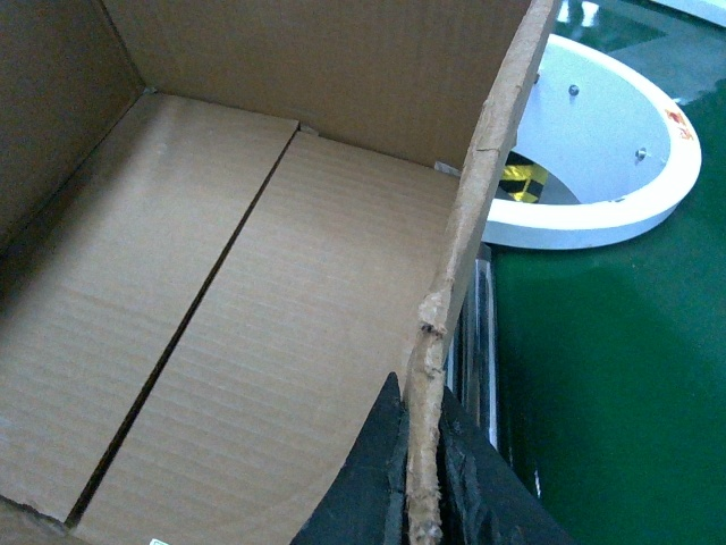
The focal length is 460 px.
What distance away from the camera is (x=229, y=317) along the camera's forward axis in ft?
0.896

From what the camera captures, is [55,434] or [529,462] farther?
[529,462]

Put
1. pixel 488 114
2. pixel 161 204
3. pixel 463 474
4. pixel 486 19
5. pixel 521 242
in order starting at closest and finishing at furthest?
pixel 463 474 → pixel 488 114 → pixel 486 19 → pixel 161 204 → pixel 521 242

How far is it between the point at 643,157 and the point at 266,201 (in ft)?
2.140

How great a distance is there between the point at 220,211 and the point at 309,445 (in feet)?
0.550

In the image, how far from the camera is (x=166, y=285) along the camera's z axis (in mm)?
281

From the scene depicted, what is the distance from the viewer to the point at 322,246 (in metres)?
0.300

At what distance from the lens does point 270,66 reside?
310 millimetres

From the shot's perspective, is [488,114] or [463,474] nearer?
[463,474]

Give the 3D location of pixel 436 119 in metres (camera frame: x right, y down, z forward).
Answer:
(0.042, -0.106, 0.297)

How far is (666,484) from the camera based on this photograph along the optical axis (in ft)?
1.162

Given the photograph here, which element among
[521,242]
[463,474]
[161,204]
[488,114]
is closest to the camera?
[463,474]

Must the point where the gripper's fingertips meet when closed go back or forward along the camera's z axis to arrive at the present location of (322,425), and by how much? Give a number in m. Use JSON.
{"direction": "forward", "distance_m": 0.141}

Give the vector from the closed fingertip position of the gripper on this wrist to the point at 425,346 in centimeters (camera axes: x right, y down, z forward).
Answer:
(0.1, -1.1, -1.9)

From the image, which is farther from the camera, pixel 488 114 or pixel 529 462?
pixel 529 462

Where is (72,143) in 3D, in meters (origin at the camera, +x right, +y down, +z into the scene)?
(-0.209, -0.096, 0.315)

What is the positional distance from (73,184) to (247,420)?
0.216m

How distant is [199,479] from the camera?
0.227 meters

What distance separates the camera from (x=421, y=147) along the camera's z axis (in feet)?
1.058

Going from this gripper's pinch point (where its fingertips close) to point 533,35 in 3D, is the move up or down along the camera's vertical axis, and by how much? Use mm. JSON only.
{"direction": "up", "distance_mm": 89}

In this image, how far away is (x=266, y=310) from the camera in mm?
276

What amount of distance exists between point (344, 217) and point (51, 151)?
7.90 inches

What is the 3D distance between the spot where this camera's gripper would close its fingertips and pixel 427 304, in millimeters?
26

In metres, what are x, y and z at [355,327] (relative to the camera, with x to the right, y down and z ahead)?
(-0.009, 0.027, 0.272)

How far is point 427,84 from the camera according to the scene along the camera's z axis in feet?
0.903

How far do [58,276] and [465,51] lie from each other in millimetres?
277

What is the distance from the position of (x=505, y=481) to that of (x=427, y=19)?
0.785 ft
